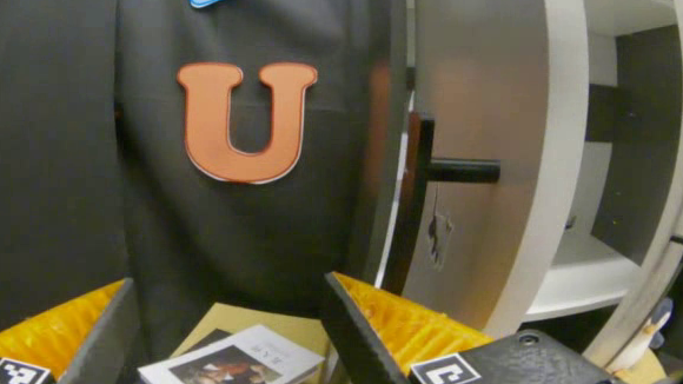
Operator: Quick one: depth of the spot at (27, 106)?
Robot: 50.3 cm
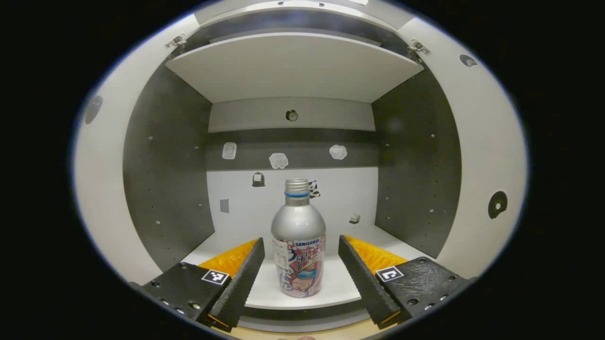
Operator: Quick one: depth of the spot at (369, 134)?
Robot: 38.1 cm
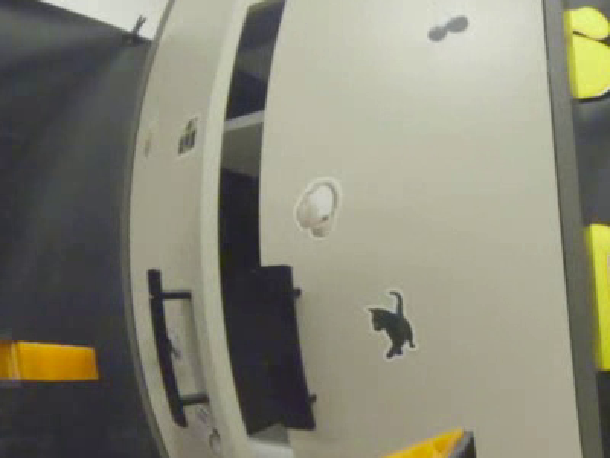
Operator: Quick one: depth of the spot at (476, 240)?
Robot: 38.8 cm
